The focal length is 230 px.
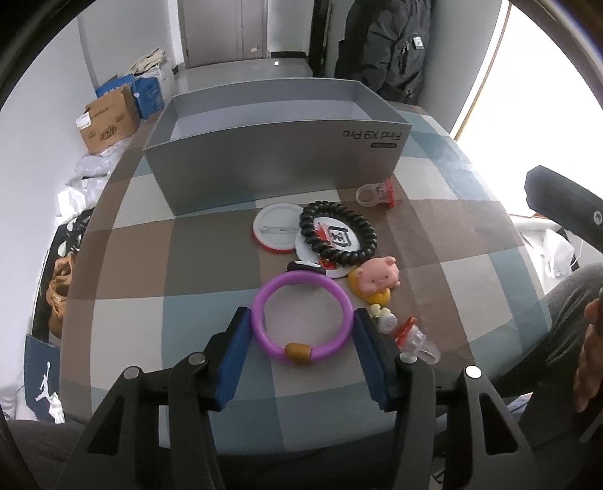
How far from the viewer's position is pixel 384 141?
0.468 feet

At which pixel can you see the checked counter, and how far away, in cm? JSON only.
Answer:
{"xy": [211, 256], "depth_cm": 14.1}

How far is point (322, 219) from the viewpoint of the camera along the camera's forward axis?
0.150m

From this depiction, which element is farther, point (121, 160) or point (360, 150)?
point (121, 160)

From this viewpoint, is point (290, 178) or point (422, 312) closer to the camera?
point (422, 312)

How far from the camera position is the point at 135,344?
0.350 ft

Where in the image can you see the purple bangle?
(303, 317)

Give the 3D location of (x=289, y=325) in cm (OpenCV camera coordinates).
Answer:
(-0.6, 3.7, 12.3)

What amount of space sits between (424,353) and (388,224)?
96mm

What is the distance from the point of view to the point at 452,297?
0.136 metres

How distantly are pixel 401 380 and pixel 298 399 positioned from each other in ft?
0.193

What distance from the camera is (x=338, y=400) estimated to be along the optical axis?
0.103m

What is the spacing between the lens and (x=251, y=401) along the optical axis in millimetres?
100

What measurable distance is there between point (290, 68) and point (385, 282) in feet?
6.960

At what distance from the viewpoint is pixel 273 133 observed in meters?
0.122

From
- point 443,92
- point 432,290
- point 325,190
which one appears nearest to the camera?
point 432,290

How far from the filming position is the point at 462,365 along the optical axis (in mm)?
111

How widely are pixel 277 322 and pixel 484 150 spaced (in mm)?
569

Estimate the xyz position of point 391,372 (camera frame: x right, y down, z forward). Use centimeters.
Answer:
(3.1, 4.0, 6.9)
